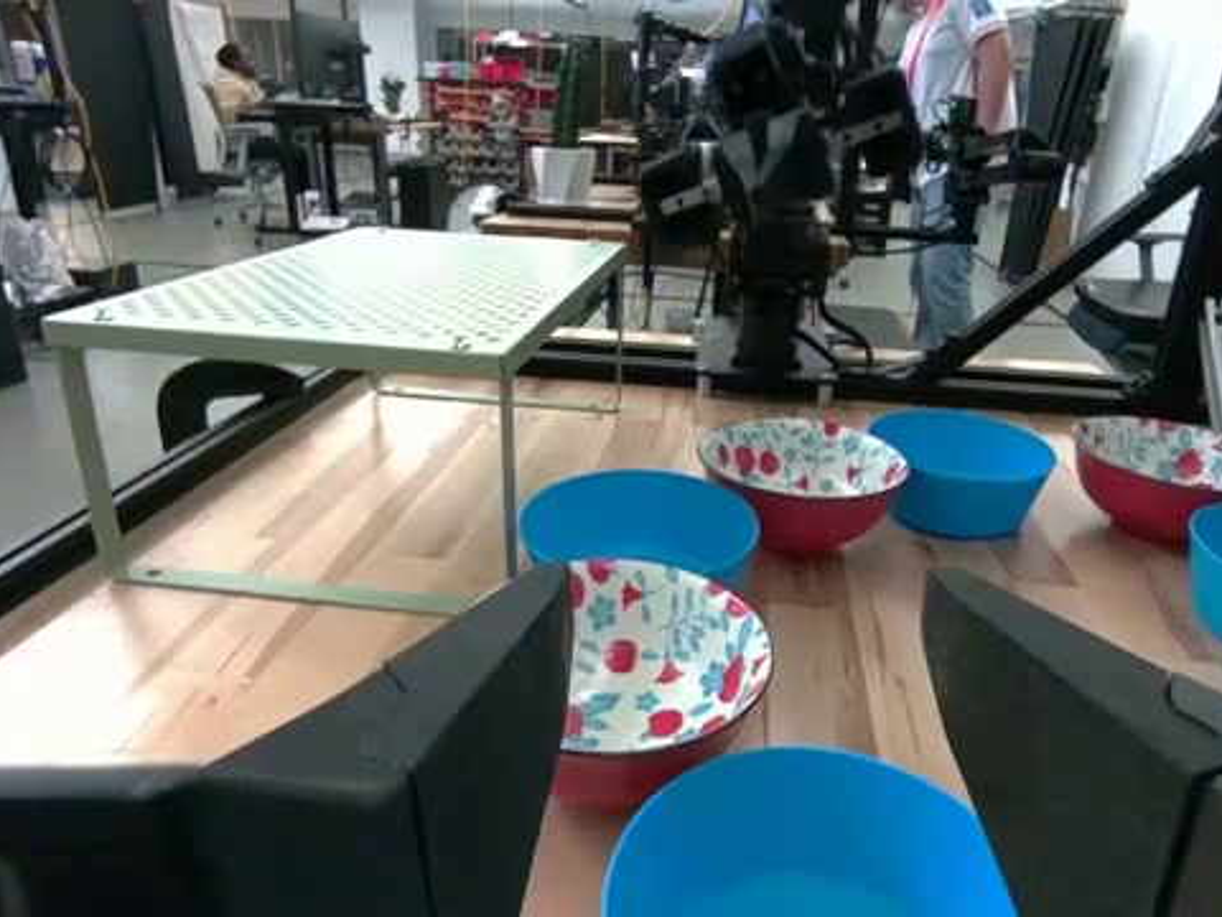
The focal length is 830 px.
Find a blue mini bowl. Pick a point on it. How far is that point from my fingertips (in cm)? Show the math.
Where the fingertips would meet: at (765, 610), depth ≈ 11.0 cm
Blue mini bowl: at (658, 518), depth ≈ 45.5 cm
Forward = object depth - fingertip depth = 45.5 - 11.0 = 34.5 cm
Right of the fingertips ≈ -2.7 cm
Down from the fingertips ≈ 1.0 cm
Straight-line distance = sqrt(forward^2 + right^2 + down^2) = sqrt(34.5^2 + (-2.7)^2 + 1.0^2) = 34.6 cm
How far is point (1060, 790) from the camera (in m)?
0.076
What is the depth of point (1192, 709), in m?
0.068
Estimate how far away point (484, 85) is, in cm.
324.0
